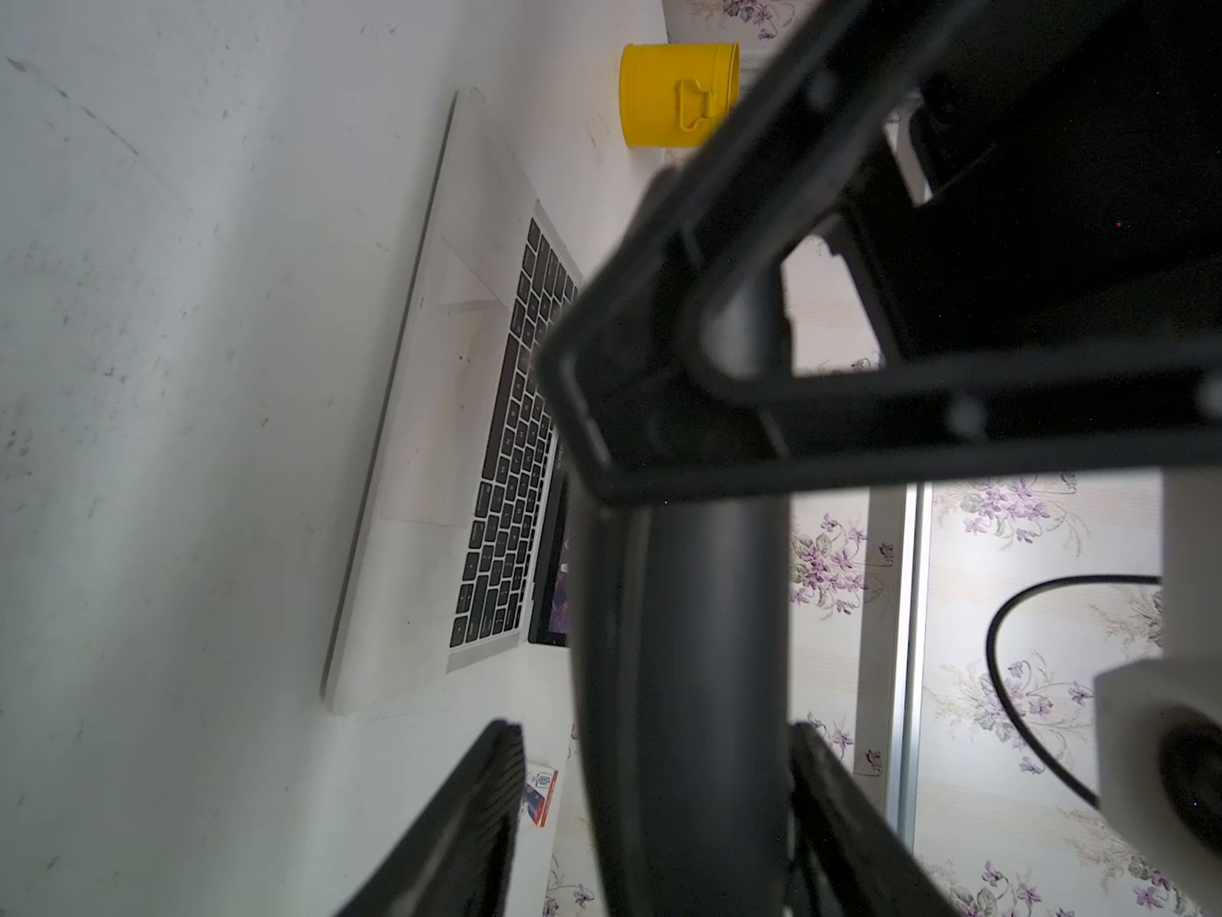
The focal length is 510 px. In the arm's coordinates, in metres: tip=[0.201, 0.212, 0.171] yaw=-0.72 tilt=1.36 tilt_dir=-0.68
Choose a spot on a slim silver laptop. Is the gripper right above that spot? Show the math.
Slim silver laptop: at (440, 581)
Where the gripper would land: (644, 747)
Gap right in the image: about 0.147 m (measured in the arm's xy plane; from this camera angle, the point appears left of the landing spot)
Gap up in the image: about -0.099 m (measured in the arm's xy plane; from this camera angle, the point appears above the landing spot)
Image right, in the arm's axes = (cos(yaw), sin(yaw)) = (cos(-0.72), sin(-0.72)) = (0.752, -0.659)
Image up, in the arm's axes = (-sin(yaw), cos(yaw)) = (0.659, 0.752)
Move = gap right * image right + gap up * image up = 0.147 * (0.752, -0.659) + (-0.099) * (0.659, 0.752) = (0.045, -0.171) m
New position = tip + move = (0.201, 0.212) + (0.045, -0.171) = (0.246, 0.041) m
Length of the move = sqrt(0.045^2 + (-0.171)^2) = 0.177 m
Lined up (within 0.02 m)? 0.177 >= 0.02, so no
